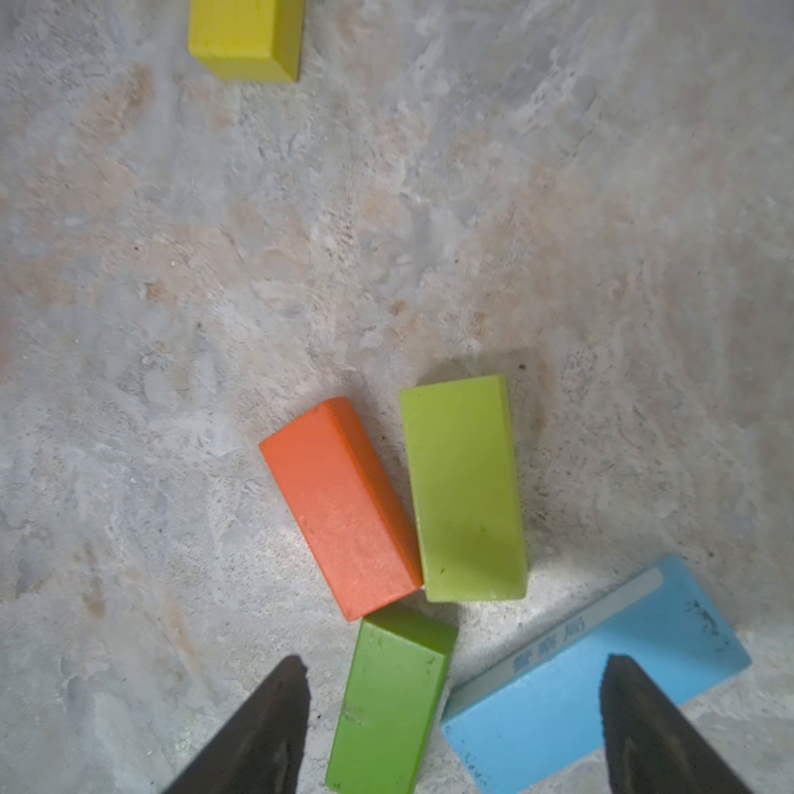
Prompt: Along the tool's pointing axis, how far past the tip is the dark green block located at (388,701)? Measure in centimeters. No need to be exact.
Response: About 3 centimeters.

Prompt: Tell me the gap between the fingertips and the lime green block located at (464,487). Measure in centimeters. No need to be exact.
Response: Distance is 5 centimeters.

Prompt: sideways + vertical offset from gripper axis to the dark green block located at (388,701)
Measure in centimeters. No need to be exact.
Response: To center the dark green block located at (388,701) on the tool axis, the gripper moves 2 centimeters to the left and 5 centimeters down.

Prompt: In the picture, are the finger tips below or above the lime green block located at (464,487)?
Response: In the picture, the finger tips are below the lime green block located at (464,487).

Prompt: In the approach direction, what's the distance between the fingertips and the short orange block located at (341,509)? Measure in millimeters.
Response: 50 millimeters in the pointing direction.

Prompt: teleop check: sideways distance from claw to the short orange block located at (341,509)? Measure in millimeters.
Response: Roughly 37 millimeters to the left for the short orange block located at (341,509).

